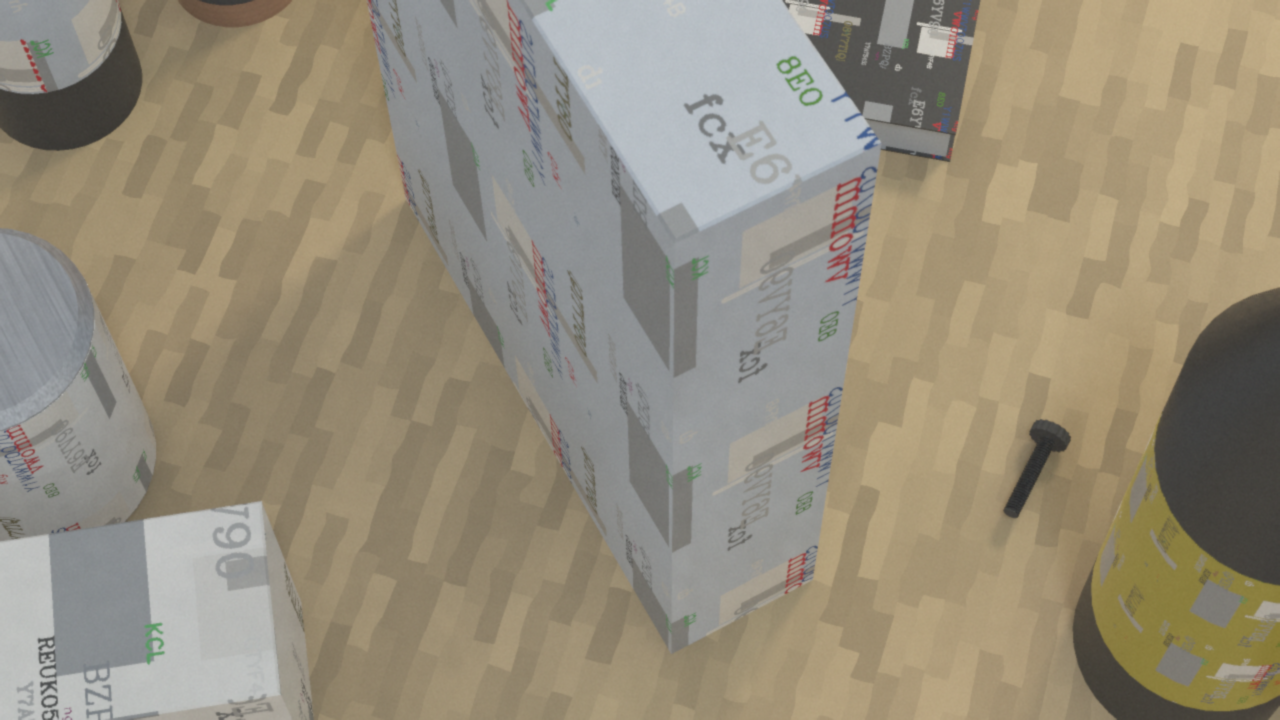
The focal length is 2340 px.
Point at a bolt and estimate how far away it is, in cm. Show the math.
Pixel: (1045, 443)
Edges: (1009, 516), (1055, 424)
Span in the image = √((1055 - 1009)² + (516 - 424)²) = 103 px
True span ≈ 3.7 cm
Distance = focal length · true span / span in the image = 2340 · 3.7 / 103 = 84.1 cm
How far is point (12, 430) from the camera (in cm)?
72.8
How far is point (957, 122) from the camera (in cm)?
87.2
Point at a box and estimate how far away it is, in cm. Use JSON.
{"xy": [651, 262], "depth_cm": 57.2}
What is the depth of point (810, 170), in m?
0.551
